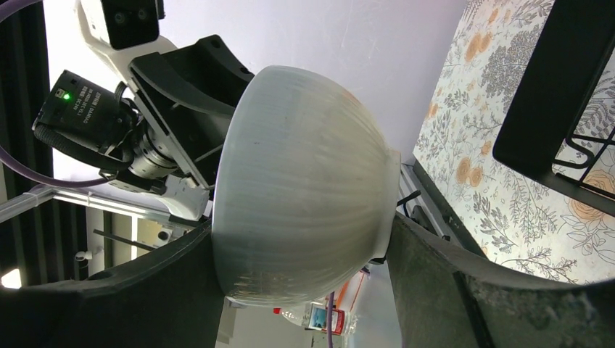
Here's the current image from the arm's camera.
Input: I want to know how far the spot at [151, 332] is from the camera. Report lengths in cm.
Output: That's 7.2 centimeters.
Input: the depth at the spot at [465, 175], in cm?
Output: It's 44.1 centimeters away.
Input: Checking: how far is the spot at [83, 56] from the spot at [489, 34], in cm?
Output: 83.0 centimeters
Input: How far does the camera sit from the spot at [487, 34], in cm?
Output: The depth is 47.2 centimeters.
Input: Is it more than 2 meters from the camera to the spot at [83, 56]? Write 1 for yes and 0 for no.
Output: 0
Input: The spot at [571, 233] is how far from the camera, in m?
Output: About 0.248 meters.
